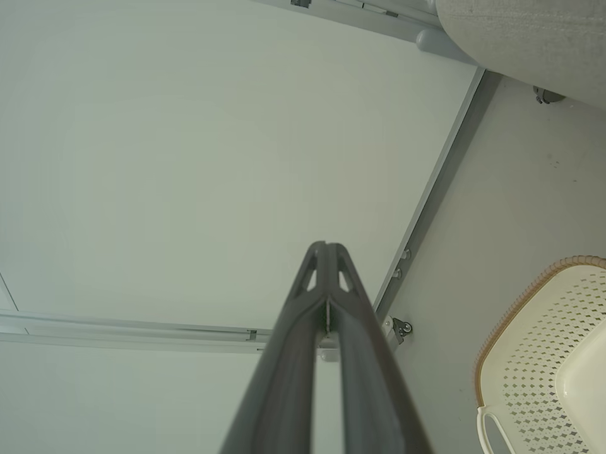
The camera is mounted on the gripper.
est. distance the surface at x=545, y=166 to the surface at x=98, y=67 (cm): 90.1
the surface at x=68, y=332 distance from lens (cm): 100.0
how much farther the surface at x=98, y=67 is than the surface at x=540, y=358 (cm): 18.5
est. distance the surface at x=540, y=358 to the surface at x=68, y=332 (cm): 124.6
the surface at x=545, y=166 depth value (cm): 55.1
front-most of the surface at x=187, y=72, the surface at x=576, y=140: surface at x=576, y=140
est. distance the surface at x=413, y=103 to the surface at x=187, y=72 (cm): 49.8
